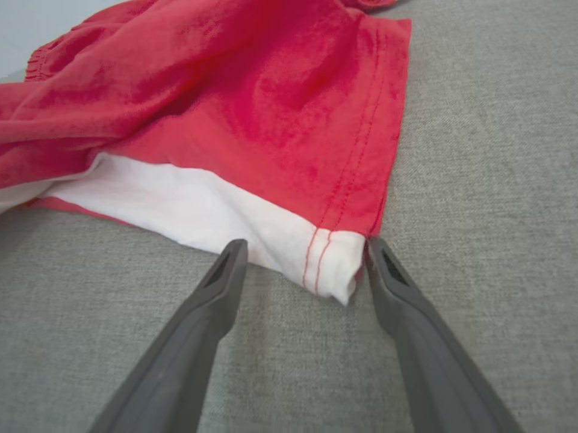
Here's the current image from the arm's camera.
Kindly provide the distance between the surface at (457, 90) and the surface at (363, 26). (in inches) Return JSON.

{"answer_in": 2.2}

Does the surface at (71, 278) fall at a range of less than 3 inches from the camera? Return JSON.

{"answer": false}

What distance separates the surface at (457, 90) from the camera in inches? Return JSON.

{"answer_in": 5.2}

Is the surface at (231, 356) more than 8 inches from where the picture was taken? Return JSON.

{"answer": false}

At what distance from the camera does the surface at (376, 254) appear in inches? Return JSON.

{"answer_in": 3.6}

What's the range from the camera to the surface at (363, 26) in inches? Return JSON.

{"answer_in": 5.7}

